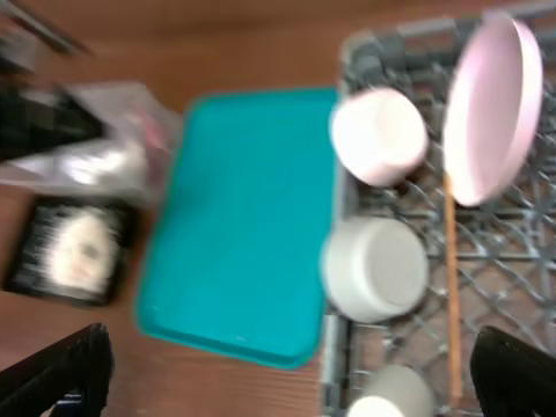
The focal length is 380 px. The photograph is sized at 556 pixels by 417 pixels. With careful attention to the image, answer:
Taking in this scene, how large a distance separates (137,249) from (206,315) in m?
0.197

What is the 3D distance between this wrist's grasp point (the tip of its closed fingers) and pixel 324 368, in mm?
324

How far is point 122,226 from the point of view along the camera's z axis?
70.0cm

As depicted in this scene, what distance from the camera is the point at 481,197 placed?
36.2 cm

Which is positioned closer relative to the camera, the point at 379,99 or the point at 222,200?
the point at 379,99

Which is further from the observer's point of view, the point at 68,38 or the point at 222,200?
the point at 68,38

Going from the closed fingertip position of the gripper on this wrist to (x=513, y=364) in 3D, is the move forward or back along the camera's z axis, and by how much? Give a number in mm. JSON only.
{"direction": "back", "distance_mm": 19}

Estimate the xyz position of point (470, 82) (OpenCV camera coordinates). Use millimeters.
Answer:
(225, -146, 427)

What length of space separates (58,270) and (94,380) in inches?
29.18

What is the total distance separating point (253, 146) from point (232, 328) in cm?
29.5

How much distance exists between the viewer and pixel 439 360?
41.9cm

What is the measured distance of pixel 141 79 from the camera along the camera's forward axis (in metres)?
0.836

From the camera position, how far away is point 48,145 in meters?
0.394

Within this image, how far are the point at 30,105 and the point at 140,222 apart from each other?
0.332 m

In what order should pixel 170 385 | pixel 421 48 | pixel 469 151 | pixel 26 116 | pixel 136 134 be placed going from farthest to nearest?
pixel 136 134, pixel 170 385, pixel 421 48, pixel 469 151, pixel 26 116

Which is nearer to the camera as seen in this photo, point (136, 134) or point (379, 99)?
point (379, 99)

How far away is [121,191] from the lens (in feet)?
2.158

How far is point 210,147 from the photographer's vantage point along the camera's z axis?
26.77 inches

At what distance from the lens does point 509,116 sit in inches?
14.05

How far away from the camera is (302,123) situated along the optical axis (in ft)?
2.016

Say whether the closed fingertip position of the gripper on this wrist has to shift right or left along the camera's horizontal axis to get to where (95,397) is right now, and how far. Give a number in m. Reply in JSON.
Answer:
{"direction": "left", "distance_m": 0.046}

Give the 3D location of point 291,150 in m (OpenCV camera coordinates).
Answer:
(0.022, -0.094, 0.607)

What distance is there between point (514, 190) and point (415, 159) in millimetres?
128

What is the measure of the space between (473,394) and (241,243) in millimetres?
358

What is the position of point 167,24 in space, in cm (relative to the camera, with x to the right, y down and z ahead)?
(-22.9, -38.1, 78.2)

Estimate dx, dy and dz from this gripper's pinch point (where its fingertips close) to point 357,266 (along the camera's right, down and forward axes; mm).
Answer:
(76, 24, 278)

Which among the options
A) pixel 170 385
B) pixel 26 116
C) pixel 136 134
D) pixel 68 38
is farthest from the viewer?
pixel 68 38
